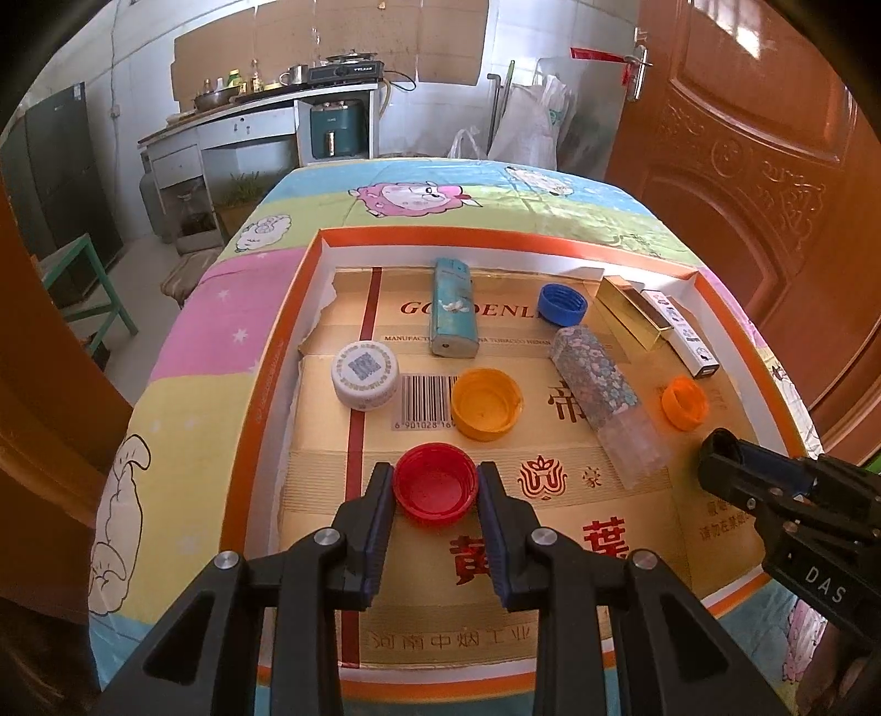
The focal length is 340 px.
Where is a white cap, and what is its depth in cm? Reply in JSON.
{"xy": [365, 366], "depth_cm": 14.0}
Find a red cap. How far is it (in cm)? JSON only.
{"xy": [435, 478], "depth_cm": 12.3}
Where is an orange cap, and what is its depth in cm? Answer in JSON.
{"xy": [683, 401], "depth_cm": 15.2}
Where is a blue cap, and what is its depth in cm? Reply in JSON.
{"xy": [561, 304], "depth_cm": 19.2}
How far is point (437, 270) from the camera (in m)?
0.197
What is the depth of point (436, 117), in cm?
139.4
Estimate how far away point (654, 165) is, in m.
0.569
